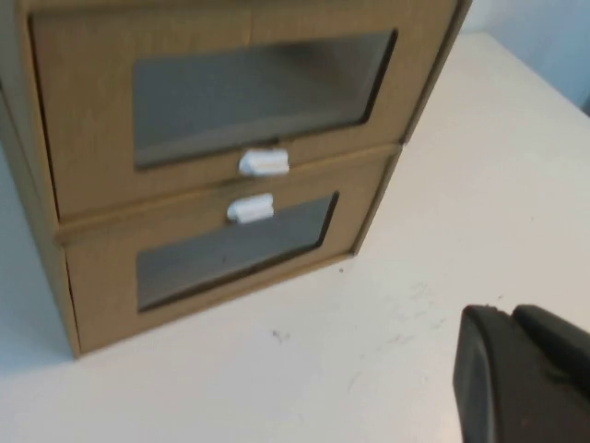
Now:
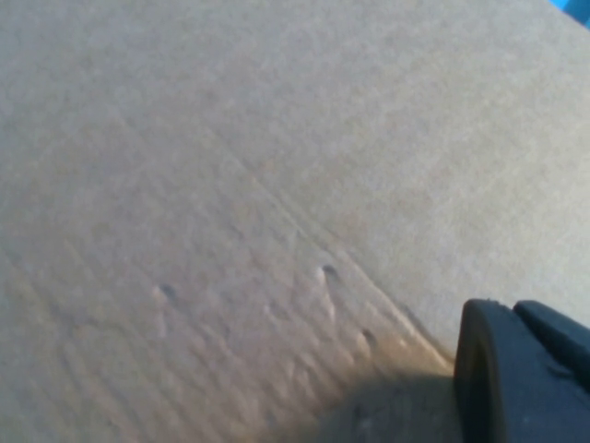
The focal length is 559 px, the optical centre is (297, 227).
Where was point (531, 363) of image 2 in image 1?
on the gripper
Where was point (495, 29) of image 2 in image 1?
out of view
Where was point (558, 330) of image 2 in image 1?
on the gripper
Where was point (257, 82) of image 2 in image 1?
out of view
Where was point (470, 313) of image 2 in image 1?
on the gripper
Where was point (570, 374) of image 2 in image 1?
on the gripper
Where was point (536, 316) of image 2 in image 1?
on the gripper
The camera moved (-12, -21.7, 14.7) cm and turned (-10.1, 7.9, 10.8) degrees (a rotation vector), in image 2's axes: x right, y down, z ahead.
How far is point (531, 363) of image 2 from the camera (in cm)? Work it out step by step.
In image 1: it moves with the camera, so can't triangulate
Depth ≈ 8.8 cm
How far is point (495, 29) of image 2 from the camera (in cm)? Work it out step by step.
In image 1: out of view, so can't triangulate
Depth ≈ 18.1 cm
